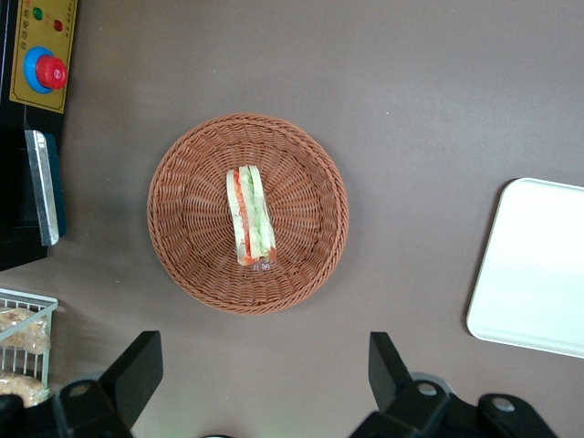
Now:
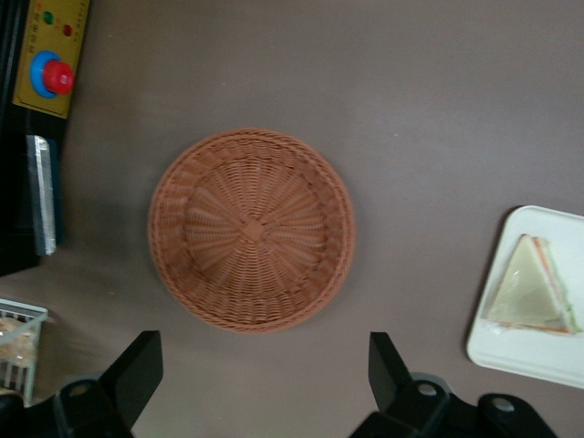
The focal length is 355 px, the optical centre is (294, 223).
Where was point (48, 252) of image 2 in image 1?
[53, 242]
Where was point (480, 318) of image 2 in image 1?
[479, 292]
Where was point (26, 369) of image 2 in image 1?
[40, 356]
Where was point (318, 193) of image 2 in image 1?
[311, 175]
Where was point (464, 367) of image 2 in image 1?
[465, 341]
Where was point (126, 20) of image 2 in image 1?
[115, 12]
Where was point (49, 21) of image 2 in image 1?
[39, 17]
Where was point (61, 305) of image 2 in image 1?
[70, 294]
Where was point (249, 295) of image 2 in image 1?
[249, 278]
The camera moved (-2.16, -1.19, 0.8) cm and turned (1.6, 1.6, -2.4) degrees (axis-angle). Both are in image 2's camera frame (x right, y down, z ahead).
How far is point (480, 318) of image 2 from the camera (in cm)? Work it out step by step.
Same point in image 1: (479, 292)
Lens distortion: small
With the camera's turn undone = (479, 292) rotated by (-1.6, -1.6, 2.4) degrees = (464, 309)
Shift in x = 464 − 480 = -16 px
Pixels from centre = 464 − 294 = 170 px
Depth = (focal length × move right − pixels from centre × move ahead) / shift = (355 × (-2.16) − 170 × 0.8) / (-16) = (-766.8 − 136) / (-16) = -902.8 / (-16) = 56.4 cm
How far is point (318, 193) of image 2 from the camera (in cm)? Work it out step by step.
Same point in image 1: (311, 175)
Lens distortion: small
With the camera's turn undone = (311, 175) rotated by (-1.6, -1.6, 2.4) degrees = (303, 186)
Shift in x = 303 − 318 = -15 px
Pixels from centre = 303 − 294 = 9 px
Depth = (focal length × move right − pixels from centre × move ahead) / shift = (355 × (-2.16) − 9 × 0.8) / (-15) = (-766.8 − 7.2) / (-15) = -774 / (-15) = 51.6 cm
